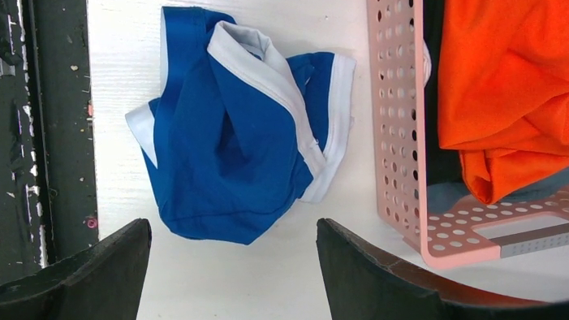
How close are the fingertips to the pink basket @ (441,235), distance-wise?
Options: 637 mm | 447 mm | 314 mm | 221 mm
221 mm
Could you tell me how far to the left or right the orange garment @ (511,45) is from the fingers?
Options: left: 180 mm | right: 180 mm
right: 180 mm
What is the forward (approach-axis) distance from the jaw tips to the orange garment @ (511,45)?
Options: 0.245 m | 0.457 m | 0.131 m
0.131 m
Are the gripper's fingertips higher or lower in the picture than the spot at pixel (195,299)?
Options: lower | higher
higher
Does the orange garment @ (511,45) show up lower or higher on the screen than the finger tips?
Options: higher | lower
higher
